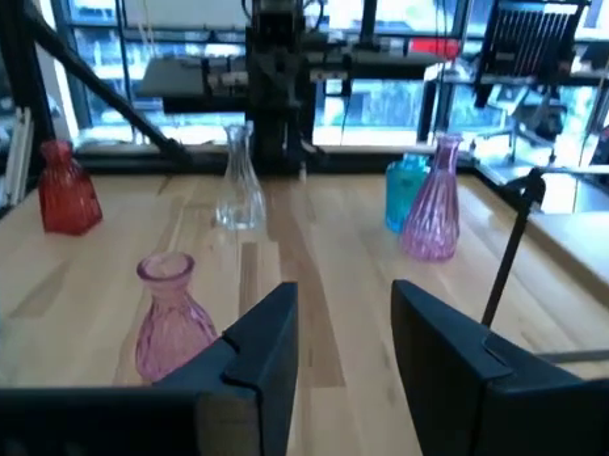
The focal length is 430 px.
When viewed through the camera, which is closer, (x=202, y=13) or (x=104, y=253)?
(x=104, y=253)

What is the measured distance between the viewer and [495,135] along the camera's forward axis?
11.659 feet

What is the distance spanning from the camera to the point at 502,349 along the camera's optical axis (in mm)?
69

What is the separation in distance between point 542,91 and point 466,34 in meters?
0.776

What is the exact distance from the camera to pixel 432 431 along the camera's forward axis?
0.259ft

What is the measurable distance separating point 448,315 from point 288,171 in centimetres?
65.3

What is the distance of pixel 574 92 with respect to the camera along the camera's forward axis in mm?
3351

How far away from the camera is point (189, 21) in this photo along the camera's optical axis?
9.798 ft

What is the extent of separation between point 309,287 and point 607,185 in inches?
134.44

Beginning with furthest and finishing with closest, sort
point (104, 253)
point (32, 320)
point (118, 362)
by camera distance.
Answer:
point (104, 253) → point (32, 320) → point (118, 362)

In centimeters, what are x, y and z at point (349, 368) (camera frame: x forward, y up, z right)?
(35.8, -11.9, 3.8)

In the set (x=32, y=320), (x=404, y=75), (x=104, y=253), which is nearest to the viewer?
(x=32, y=320)

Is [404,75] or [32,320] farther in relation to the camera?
[404,75]

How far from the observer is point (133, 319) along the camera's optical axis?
402 millimetres

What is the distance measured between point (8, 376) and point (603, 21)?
4.126m

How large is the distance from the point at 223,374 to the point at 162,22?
133.97 inches

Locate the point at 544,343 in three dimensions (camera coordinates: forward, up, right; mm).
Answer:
(393, -108, 223)

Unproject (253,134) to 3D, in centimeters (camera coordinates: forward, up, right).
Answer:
(71.0, 15.6, -8.4)

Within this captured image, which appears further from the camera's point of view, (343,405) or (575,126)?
(575,126)

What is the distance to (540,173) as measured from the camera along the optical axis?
276mm

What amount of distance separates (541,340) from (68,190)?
1.797ft

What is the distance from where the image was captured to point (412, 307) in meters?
0.087

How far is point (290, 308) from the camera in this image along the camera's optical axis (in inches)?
3.40
